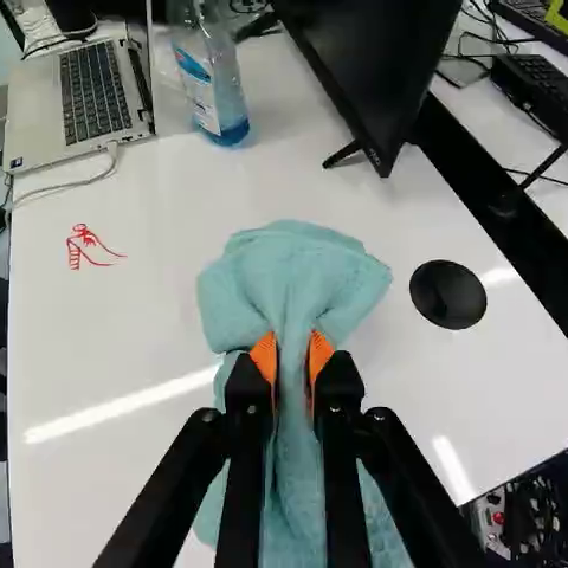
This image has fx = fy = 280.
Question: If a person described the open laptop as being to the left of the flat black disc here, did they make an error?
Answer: no

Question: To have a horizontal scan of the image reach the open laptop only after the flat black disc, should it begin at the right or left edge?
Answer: right

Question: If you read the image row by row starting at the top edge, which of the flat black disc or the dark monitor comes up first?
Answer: the dark monitor

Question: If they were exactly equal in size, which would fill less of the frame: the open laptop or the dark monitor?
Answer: the open laptop

